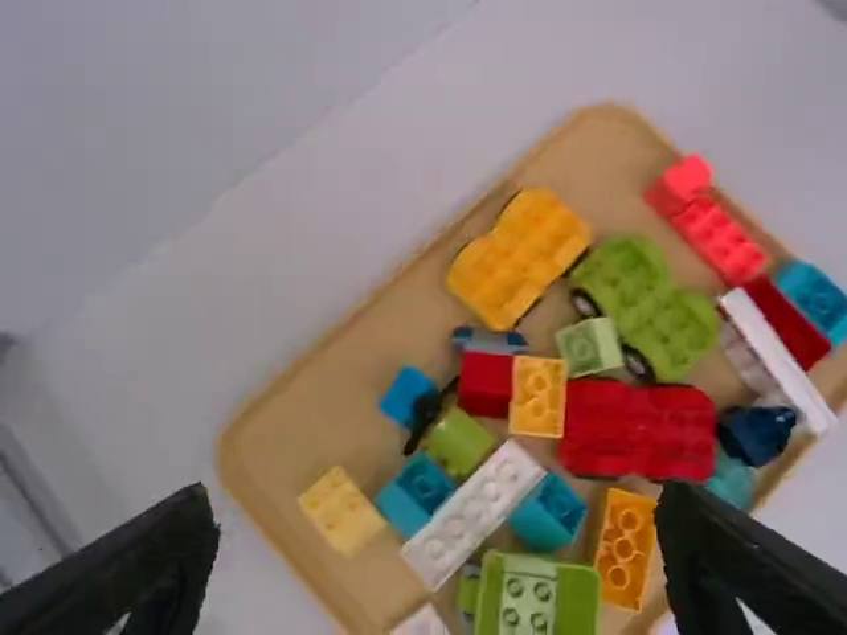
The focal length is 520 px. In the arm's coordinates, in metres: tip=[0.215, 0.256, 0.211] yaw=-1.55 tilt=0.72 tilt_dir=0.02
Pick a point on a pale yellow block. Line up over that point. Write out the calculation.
Pale yellow block: at (339, 512)
Going straight down, the gripper lands at: (435, 475)
Error right in the image ≈ -0.058 m
Error up in the image ≈ -0.021 m
Image right, in the arm's axes = (cos(yaw), sin(yaw)) = (cos(-1.55), sin(-1.55)) = (0.021, -1.000)
Image up, in the arm's axes = (-sin(yaw), cos(yaw)) = (1.000, 0.021)
Move = error right × image right + error up × image up = -0.058 × (0.021, -1.000) + (-0.021) × (1.000, 0.021) = (-0.022, 0.058) m
Target = tip + move = (0.215, 0.256) + (-0.022, 0.058) = (0.193, 0.314) m
Distance to move = √((-0.022)² + 0.058²) = 0.062 m
Lined up before the move (within 0.02 m)? 0.062 ≥ 0.02, so no
